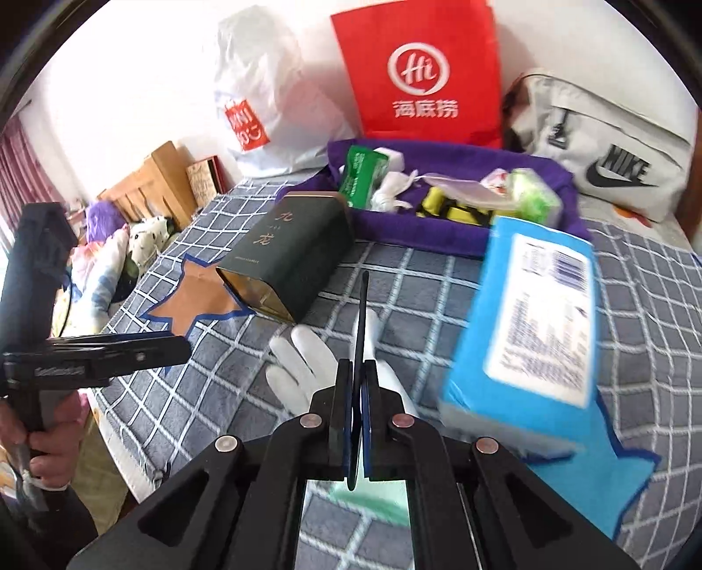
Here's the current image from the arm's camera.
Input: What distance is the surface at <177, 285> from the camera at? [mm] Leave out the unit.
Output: 322
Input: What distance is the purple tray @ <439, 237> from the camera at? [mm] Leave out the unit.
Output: 238
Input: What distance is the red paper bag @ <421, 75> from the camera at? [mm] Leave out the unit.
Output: 275
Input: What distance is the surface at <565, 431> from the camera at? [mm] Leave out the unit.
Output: 92
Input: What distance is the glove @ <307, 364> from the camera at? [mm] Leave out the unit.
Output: 198
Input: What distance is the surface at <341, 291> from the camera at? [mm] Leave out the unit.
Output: 252
